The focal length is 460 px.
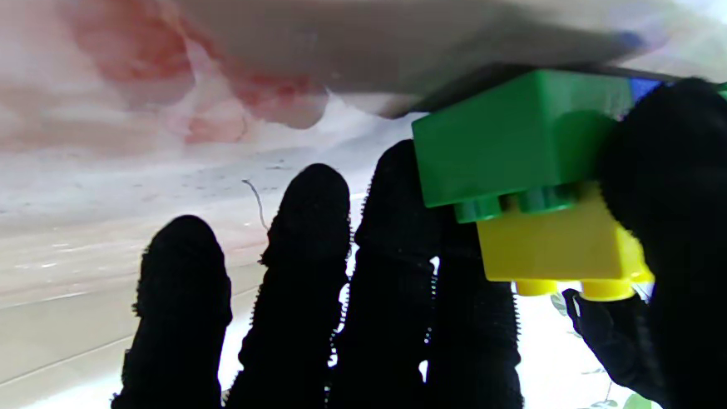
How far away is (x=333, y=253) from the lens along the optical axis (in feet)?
0.34

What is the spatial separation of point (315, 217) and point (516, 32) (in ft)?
0.18

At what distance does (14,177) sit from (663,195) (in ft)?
0.36

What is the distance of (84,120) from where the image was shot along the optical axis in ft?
0.23

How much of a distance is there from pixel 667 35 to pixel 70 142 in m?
0.11

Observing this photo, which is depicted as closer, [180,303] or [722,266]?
[722,266]

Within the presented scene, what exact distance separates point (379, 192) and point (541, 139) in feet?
0.13

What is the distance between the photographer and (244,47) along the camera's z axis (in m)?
0.06

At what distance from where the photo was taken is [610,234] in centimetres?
8.1

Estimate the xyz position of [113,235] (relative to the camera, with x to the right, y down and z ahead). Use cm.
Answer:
(-9.1, 1.1, 16.4)

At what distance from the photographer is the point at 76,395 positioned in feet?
1.28

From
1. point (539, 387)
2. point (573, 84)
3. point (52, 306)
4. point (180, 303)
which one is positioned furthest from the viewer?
point (539, 387)

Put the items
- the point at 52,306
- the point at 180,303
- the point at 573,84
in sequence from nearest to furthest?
1. the point at 573,84
2. the point at 180,303
3. the point at 52,306

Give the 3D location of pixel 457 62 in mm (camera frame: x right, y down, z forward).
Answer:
(16, -24, 77)

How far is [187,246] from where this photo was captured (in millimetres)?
107

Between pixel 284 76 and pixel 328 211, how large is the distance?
1.63 inches

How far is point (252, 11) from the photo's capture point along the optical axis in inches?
2.04

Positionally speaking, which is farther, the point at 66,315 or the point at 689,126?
the point at 66,315

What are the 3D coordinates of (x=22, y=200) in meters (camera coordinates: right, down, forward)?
(-0.077, -0.001, 0.101)

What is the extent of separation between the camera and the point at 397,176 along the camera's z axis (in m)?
0.10

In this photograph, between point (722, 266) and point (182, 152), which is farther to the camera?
point (182, 152)

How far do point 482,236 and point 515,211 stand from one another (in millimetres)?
10

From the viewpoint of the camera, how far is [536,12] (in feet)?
0.22
